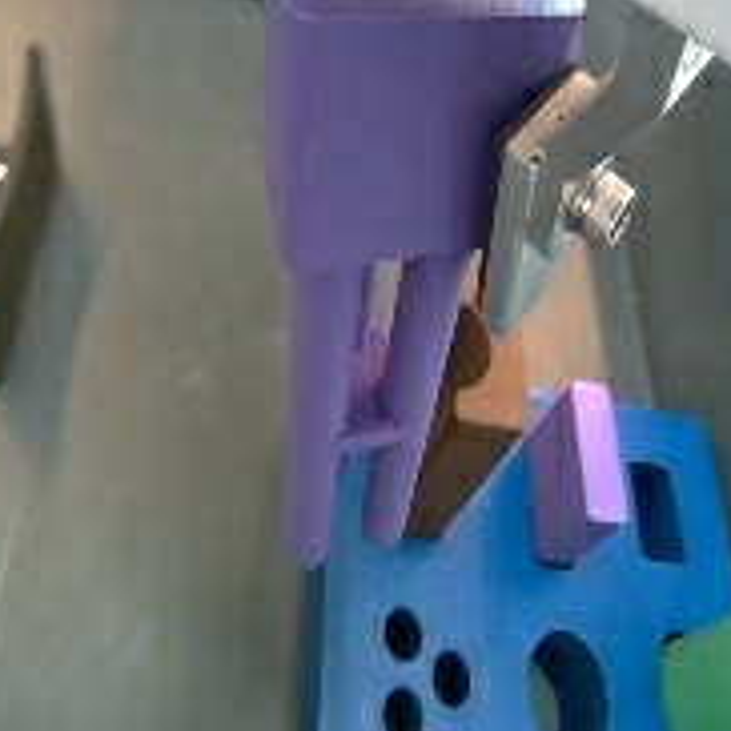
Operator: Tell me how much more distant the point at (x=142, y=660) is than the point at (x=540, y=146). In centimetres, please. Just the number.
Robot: 19.9
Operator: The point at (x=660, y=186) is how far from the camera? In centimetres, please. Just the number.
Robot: 46.7
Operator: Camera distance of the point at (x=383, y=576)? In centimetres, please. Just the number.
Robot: 30.2
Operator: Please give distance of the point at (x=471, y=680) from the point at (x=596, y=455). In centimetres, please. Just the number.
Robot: 9.7
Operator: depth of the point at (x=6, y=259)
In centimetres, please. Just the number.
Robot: 32.6
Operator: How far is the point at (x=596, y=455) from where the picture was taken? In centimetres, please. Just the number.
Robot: 29.3
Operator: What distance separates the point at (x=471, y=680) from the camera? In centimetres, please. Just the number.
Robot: 29.4
